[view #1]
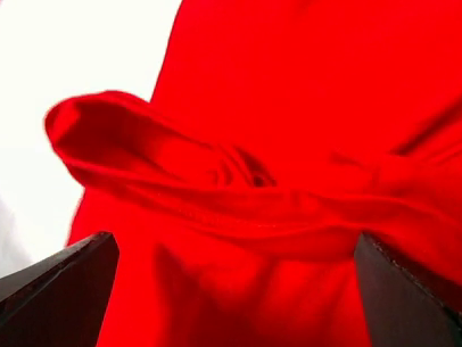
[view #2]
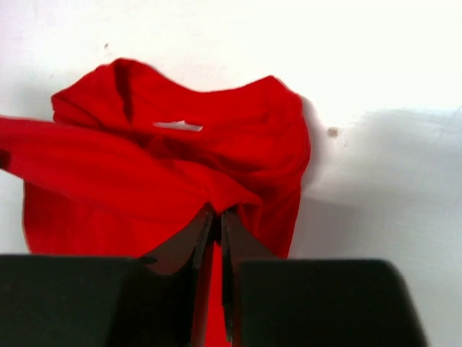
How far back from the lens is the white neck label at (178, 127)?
That's 22.0 centimeters.
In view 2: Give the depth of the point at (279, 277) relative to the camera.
Depth: 3.2 centimeters.
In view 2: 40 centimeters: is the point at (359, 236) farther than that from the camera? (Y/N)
N.
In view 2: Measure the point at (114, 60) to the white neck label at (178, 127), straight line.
My estimate is 7.9 centimeters.
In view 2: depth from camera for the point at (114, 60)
Roughly 22.8 centimeters from the viewpoint.
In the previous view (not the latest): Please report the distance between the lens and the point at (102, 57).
It's roughly 24.9 centimeters from the lens.
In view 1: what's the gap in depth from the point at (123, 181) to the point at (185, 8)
My estimate is 3.0 centimeters.
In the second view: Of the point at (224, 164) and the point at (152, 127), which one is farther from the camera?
The farther one is the point at (152, 127).
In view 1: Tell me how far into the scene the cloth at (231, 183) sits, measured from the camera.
16.0 centimeters.
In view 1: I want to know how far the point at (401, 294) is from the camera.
About 10.4 centimeters.
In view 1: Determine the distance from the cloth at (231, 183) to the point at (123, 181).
Roughly 4.1 centimeters in a straight line.
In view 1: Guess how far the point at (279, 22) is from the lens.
I'd say 16.7 centimeters.
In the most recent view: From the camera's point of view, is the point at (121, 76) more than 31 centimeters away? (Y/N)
N.
